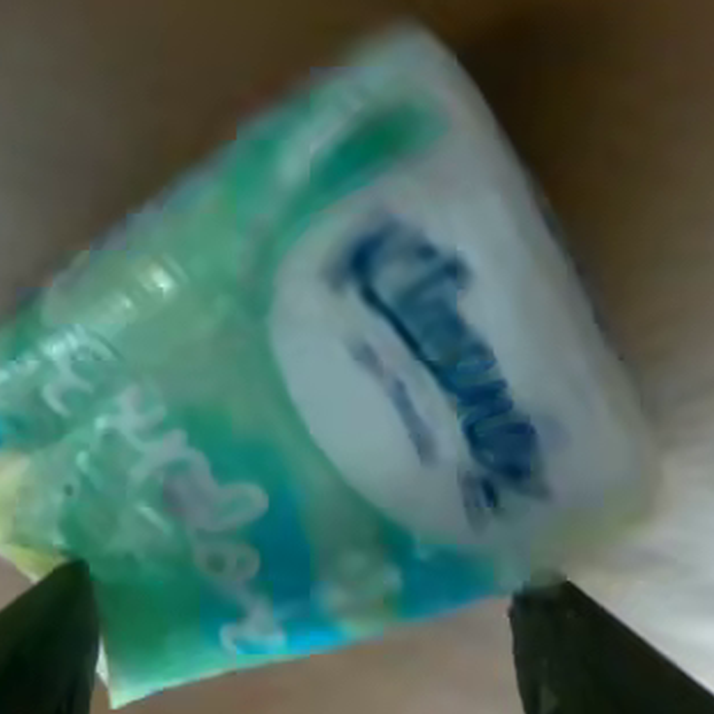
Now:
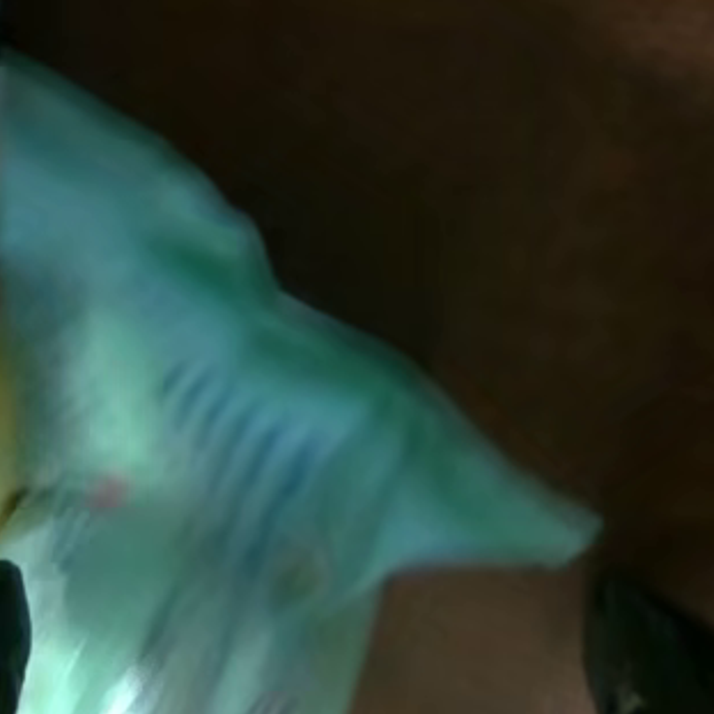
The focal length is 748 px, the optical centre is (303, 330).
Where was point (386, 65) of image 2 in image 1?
out of view
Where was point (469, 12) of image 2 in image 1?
out of view
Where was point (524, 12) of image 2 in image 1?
out of view
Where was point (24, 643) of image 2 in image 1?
on the gripper
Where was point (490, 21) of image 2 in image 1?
out of view
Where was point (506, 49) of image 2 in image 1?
out of view
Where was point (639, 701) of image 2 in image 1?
on the gripper
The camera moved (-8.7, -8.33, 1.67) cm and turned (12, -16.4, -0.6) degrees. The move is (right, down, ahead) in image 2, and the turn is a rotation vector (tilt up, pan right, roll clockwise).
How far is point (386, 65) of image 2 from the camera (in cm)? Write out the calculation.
Match in image 1: out of view, so can't triangulate
Depth by eye ~ 10.1 cm
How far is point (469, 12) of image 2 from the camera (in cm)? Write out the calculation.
Match in image 1: out of view, so can't triangulate
Depth by eye ~ 9.4 cm
